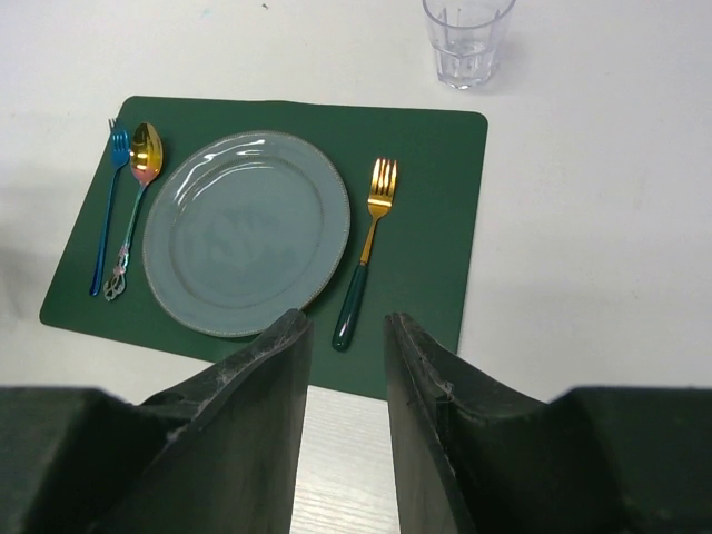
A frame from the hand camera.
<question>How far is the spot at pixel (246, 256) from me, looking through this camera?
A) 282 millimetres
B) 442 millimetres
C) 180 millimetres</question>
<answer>B</answer>
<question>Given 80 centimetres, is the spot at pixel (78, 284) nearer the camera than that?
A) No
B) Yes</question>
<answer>B</answer>
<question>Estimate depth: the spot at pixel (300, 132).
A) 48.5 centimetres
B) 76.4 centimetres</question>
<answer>A</answer>
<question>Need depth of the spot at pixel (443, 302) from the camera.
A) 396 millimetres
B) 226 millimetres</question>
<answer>A</answer>
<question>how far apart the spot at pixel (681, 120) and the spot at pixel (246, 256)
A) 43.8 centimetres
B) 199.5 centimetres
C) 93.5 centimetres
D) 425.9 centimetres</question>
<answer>A</answer>
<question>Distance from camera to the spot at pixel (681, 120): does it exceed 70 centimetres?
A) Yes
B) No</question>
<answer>B</answer>
